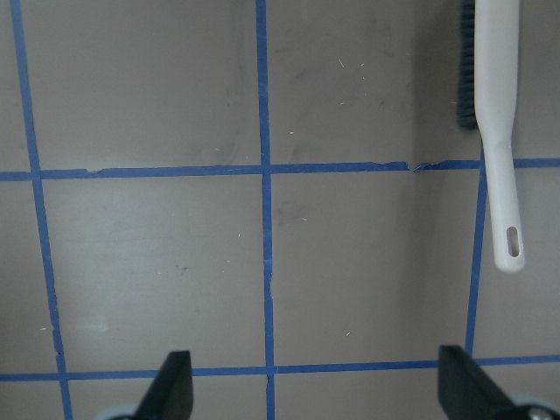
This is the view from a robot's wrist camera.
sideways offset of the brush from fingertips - Right: 6.8 inches
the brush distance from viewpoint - 14.6 inches
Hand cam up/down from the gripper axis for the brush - Up
